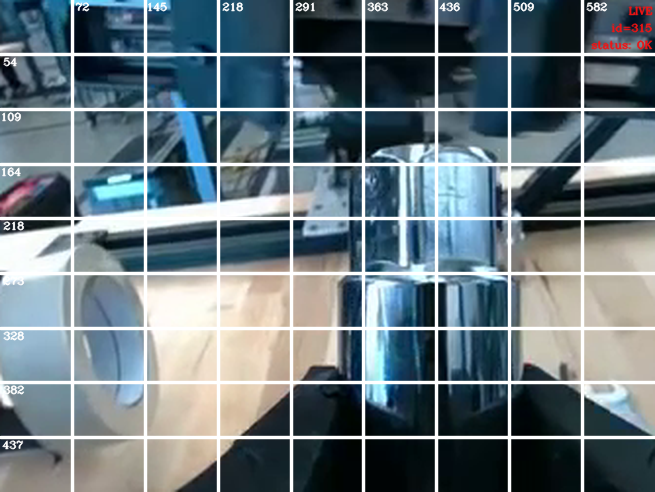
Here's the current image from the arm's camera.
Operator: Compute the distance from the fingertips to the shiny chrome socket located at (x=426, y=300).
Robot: 0.032 m.
